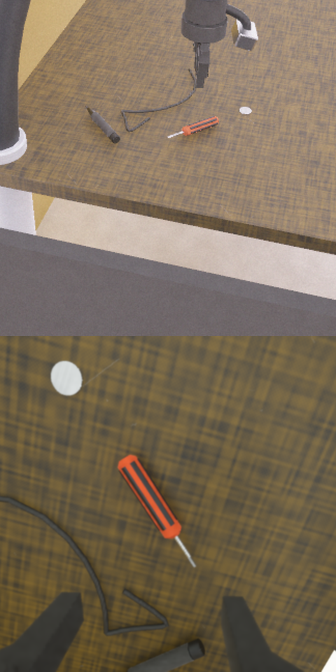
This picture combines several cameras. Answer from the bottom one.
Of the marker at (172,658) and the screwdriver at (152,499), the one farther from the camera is the marker.
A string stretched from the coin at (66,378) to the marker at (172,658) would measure 245 mm.
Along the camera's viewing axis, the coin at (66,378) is 170 mm out.
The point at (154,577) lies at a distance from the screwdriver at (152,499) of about 76 mm.
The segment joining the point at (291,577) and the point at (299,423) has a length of 125 mm.
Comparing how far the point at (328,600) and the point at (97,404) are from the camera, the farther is the point at (328,600).
